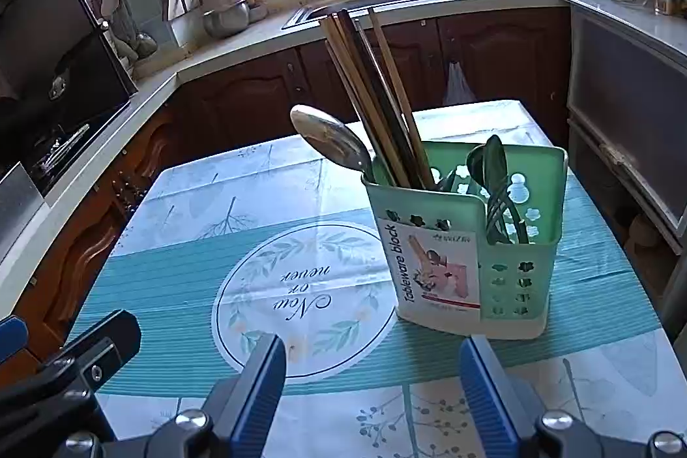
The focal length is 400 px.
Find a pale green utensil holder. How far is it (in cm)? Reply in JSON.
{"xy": [513, 273], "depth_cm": 25.9}
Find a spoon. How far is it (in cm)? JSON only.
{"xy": [329, 135], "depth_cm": 25.6}
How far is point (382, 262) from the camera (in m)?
0.407
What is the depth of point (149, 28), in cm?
100.3
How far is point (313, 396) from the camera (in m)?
0.310
